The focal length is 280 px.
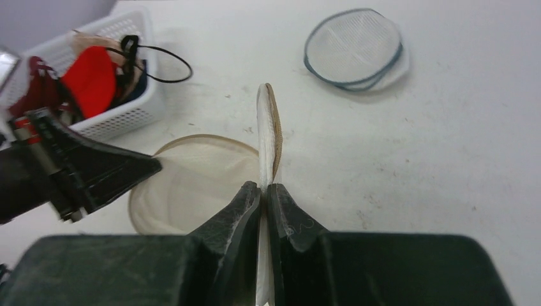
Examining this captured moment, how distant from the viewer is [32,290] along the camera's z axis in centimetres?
2.9

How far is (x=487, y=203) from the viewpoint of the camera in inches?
14.96

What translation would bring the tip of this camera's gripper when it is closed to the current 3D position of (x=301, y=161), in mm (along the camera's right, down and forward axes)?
(58, -3, 317)

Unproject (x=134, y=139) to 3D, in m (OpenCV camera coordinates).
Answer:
(-0.275, -0.026, 0.567)

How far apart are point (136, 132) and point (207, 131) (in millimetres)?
163

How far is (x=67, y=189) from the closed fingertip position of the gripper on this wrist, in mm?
200

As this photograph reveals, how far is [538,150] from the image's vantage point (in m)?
0.392

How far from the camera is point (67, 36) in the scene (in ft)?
1.935

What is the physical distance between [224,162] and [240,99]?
0.849ft

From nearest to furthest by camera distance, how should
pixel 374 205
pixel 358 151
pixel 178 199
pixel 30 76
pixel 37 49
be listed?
pixel 178 199 → pixel 374 205 → pixel 358 151 → pixel 30 76 → pixel 37 49

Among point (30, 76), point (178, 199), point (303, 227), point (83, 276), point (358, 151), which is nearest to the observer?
point (83, 276)

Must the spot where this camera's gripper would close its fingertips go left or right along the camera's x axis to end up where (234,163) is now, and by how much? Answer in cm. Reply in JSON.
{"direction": "left", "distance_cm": 3.6}

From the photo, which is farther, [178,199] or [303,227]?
[178,199]

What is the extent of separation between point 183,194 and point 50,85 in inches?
15.88

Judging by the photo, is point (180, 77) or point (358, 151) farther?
point (180, 77)

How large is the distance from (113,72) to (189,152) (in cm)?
27.1

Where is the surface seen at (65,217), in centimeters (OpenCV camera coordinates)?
(-17.8, 5.7, 24.0)

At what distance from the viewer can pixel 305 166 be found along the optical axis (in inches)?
18.17

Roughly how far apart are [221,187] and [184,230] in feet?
0.201

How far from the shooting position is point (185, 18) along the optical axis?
69.0cm

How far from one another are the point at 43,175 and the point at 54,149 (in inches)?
0.90

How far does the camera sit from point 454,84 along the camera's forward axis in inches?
18.15

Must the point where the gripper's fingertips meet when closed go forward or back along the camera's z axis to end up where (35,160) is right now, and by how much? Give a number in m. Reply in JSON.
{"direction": "forward", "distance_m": 0.073}

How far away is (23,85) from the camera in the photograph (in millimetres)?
591

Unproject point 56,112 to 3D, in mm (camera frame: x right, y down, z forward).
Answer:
(-405, -77, 523)

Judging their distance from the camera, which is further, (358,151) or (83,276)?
(358,151)

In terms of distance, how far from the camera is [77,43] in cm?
51.5
